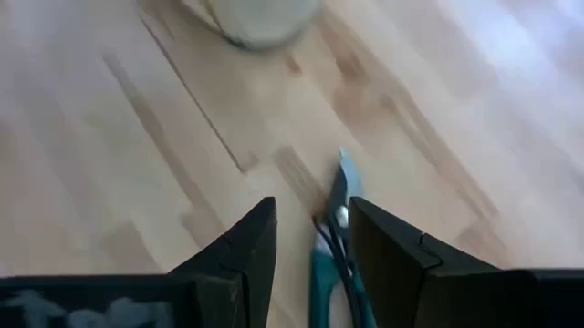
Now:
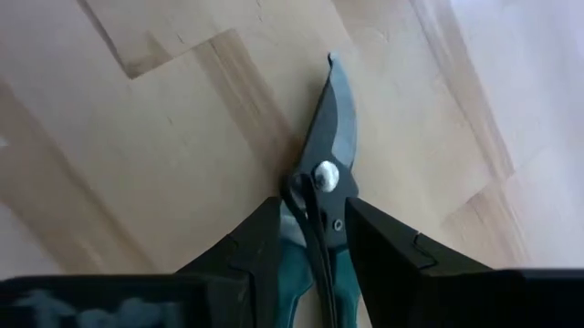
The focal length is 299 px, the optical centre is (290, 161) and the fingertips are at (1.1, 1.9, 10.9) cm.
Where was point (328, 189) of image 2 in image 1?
[345, 223]
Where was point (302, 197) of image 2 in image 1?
[327, 228]
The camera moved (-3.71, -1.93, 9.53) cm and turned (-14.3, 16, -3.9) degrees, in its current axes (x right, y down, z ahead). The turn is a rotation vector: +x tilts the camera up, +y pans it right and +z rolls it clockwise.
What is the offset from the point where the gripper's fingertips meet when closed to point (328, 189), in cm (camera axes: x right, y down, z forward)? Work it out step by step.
Same point in image 1: (345, 223)
Lens distortion: small
With the camera's turn undone = (345, 223) rotated by (14.3, -16, 3.9) degrees = (258, 147)
Disparity in x = 258 - 328 = -70 px
Pixels from centre = 258 - 290 = -32 px
Depth = (focal length * move right - pixels from centre * move ahead) / disparity = (299 * (-3.71) - (-32) * 9.53) / (-70) = (-1109.29 - (-304.96)) / (-70) = -804.33 / (-70) = 11.5 cm
Right of the camera = (x - centre x) * depth / focal length = (328 - 290) * 11.5 / 299 = 1.5 cm
Down from the camera = (y - centre y) * depth / focal length = (189 - 161) * 11.5 / 299 = 1.1 cm
Offset = (right, down, depth) - fingertips = (1.5, 1.1, 11.5) - (1.1, 1.9, 10.9) = (0.4, -0.8, 0.6) cm
Between the fingers? maybe
